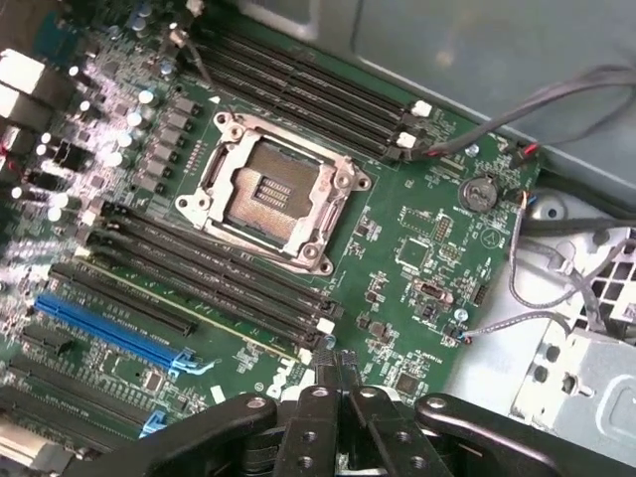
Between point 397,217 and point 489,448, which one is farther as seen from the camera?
point 397,217

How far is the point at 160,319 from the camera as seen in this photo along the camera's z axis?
0.747 feet

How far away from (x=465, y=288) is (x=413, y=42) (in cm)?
14.2

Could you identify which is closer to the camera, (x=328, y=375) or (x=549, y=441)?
(x=549, y=441)

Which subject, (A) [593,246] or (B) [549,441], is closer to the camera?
(B) [549,441]

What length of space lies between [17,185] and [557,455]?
0.292 metres

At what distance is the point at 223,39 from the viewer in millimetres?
237

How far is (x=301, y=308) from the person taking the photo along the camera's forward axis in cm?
23.2

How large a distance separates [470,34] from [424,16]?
22mm

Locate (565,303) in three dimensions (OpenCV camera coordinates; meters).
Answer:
(0.160, 0.039, 0.248)

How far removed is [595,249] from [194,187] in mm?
262

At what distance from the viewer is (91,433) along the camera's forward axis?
0.759 feet

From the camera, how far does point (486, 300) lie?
0.244 m

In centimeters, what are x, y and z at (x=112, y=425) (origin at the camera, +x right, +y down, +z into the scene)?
(-12.4, 11.1, 23.5)

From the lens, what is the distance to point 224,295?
0.233m

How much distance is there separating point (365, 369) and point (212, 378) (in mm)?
93

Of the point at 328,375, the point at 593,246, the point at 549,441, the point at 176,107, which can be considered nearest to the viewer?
the point at 549,441

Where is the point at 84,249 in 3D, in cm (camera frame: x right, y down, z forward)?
(-13.1, 0.4, 21.9)

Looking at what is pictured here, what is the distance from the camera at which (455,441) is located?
0.096 meters

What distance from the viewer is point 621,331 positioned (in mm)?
179

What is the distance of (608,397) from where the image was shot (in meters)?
0.158

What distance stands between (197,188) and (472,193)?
0.544 feet

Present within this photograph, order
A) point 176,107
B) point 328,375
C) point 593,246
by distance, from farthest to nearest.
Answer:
point 593,246, point 176,107, point 328,375
